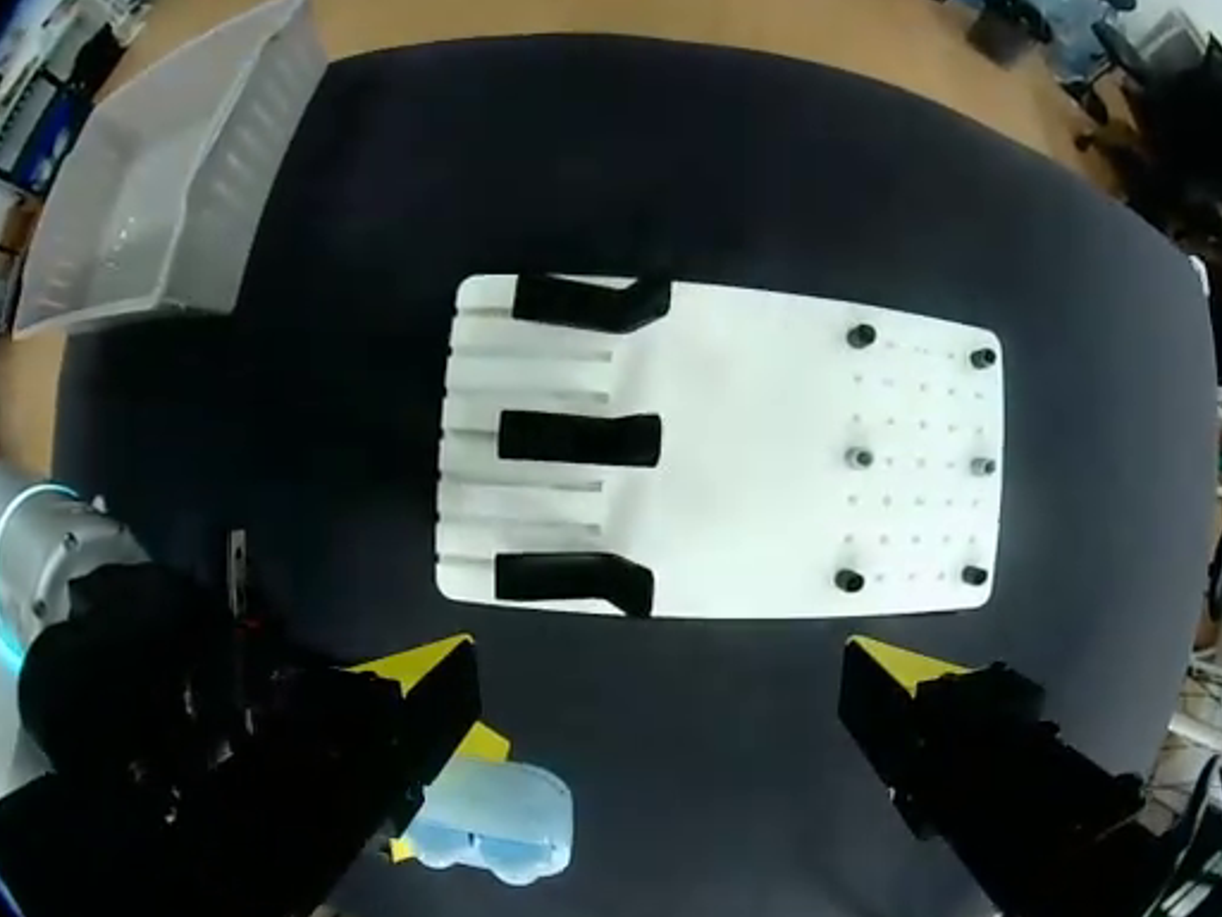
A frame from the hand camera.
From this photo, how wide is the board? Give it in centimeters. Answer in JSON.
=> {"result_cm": 15.9}
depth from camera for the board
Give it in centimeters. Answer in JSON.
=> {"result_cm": 23.2}
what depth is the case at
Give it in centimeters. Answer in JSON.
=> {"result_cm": 8.9}
